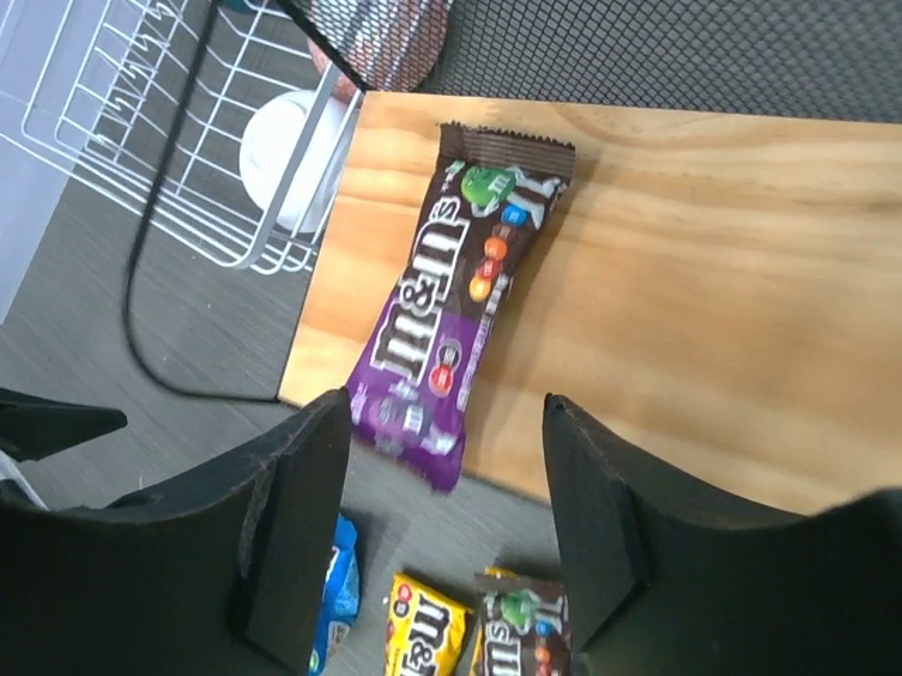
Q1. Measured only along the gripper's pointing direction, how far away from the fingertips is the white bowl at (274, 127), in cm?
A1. about 29.0 centimeters

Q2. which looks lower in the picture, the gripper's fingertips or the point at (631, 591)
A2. the point at (631, 591)

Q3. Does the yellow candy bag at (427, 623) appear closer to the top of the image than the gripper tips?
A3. no

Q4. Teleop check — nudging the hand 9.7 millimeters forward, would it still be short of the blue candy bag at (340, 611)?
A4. yes

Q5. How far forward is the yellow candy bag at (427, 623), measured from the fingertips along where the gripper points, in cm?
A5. about 0.7 centimeters

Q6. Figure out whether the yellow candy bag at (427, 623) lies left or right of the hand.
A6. left

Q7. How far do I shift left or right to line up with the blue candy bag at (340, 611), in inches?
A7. 3.1 inches to the left

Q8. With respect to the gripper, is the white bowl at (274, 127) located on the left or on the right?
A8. left

